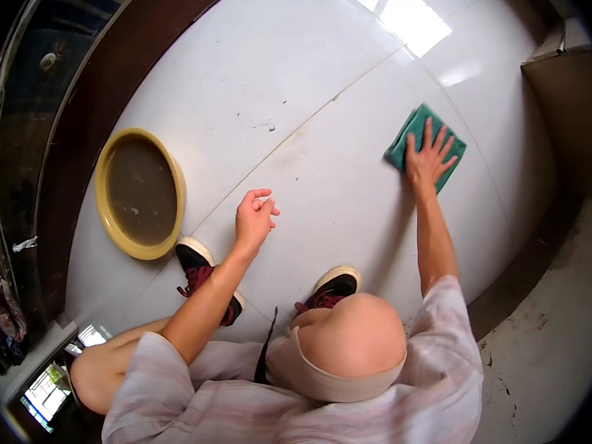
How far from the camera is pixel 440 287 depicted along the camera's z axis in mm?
314

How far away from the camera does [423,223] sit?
41.8cm

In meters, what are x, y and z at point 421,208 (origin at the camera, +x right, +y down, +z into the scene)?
(0.269, -0.028, 0.433)

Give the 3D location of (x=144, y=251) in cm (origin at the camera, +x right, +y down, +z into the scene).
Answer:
(-40.9, 8.4, 51.1)

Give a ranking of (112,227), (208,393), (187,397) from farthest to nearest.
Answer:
1. (112,227)
2. (208,393)
3. (187,397)

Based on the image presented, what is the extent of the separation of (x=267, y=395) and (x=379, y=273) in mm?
441

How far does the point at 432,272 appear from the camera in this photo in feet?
1.162

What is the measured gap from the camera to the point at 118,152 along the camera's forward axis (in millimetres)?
454

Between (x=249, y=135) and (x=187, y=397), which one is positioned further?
(x=249, y=135)

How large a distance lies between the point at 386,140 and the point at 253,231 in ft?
1.176

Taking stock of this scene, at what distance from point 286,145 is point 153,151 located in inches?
12.81

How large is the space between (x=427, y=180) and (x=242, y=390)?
534 mm

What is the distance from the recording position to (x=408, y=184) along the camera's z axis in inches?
19.82

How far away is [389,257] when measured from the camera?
0.565 m

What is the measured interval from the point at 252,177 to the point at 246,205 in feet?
0.476

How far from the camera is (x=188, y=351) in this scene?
290 mm

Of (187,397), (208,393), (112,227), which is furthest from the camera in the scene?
(112,227)

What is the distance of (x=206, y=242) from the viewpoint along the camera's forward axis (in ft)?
1.936

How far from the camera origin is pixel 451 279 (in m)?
0.320

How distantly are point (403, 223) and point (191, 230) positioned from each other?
22.43 inches

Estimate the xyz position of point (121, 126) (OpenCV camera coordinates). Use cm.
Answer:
(-55.0, -29.6, 50.8)

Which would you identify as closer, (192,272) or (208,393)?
(208,393)
